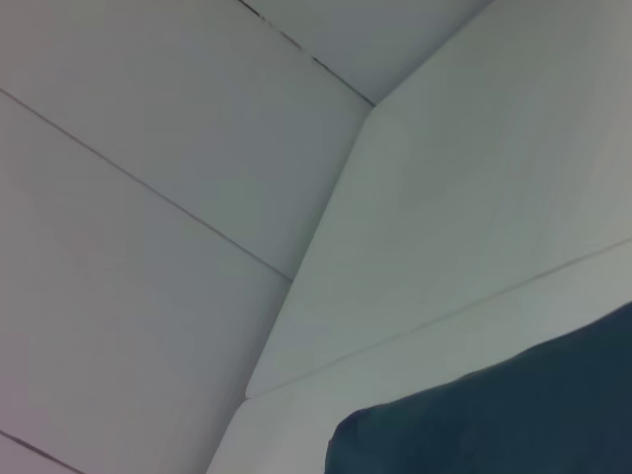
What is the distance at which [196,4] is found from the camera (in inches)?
45.62

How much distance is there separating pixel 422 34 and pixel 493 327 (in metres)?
0.724

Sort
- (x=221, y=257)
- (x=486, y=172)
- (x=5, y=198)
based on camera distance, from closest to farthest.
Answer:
(x=486, y=172)
(x=5, y=198)
(x=221, y=257)

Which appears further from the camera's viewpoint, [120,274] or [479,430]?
[120,274]

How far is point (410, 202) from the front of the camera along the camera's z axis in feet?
2.857

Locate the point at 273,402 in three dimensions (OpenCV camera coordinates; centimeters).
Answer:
(-5.1, 19.9, 86.7)

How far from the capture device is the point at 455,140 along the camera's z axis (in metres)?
0.862

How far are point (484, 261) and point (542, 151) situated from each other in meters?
0.121

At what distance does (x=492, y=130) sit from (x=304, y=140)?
48.1 cm

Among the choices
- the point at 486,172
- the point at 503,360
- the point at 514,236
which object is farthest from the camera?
the point at 486,172

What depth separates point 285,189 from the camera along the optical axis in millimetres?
1168

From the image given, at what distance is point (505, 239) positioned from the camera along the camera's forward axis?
616 mm

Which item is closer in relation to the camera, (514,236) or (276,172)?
(514,236)

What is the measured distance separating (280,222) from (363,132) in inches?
10.05

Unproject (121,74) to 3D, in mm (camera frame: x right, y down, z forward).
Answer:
(-283, -238, 1068)

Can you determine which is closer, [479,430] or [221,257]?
[479,430]

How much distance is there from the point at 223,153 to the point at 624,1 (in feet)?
2.049

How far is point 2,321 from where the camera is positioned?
2.910 ft

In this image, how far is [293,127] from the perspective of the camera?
1.207 meters

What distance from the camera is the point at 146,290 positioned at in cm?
99.3

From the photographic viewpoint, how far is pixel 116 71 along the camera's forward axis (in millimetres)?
1064

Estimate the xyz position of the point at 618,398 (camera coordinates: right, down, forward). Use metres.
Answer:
(0.169, 0.091, 0.399)

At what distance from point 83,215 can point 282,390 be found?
365mm
